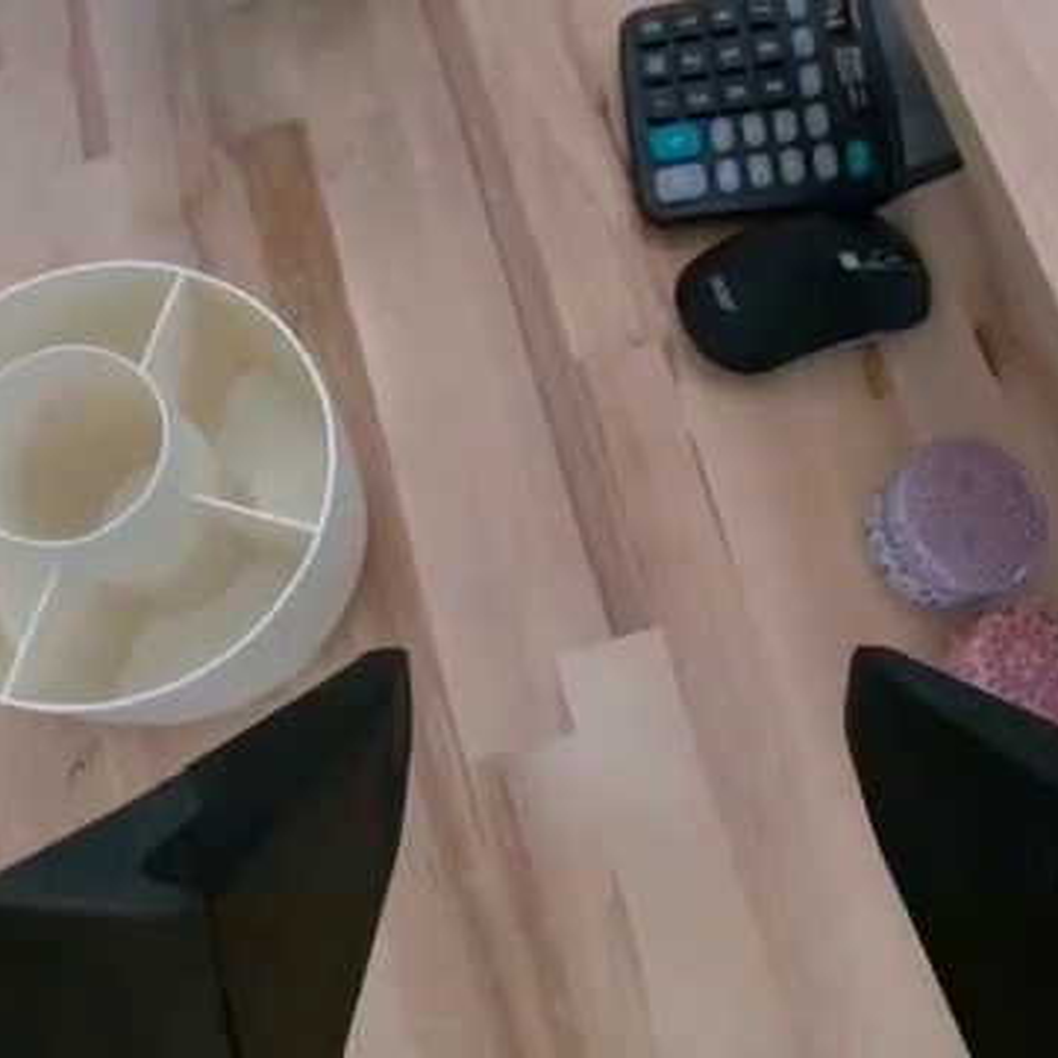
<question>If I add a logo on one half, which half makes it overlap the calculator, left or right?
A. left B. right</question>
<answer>B</answer>
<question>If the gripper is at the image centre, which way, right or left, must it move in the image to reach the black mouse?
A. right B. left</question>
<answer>A</answer>
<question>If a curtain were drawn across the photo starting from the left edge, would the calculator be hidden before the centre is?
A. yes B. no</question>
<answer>B</answer>
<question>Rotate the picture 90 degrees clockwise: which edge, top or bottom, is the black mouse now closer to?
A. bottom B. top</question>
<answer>A</answer>
